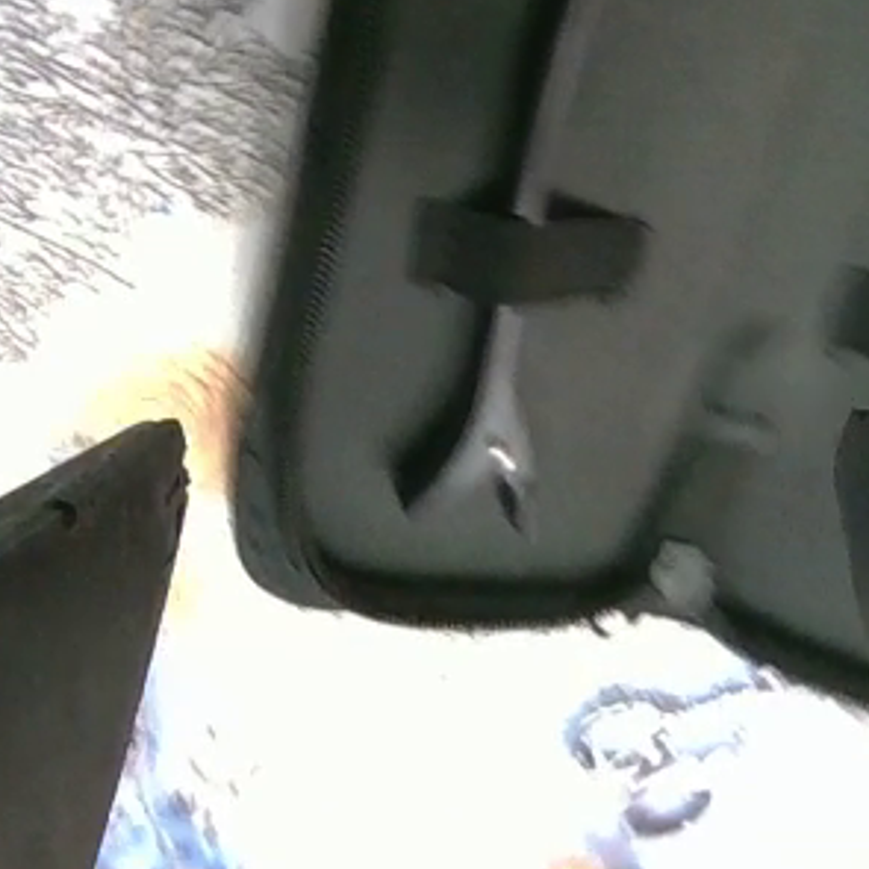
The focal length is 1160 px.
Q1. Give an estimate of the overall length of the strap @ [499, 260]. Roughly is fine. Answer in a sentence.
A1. Based on the photo, the length of the strap @ [499, 260] is estimated at 4 cm.

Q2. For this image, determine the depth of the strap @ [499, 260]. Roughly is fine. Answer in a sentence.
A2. The depth of the strap @ [499, 260] is 21 cm.

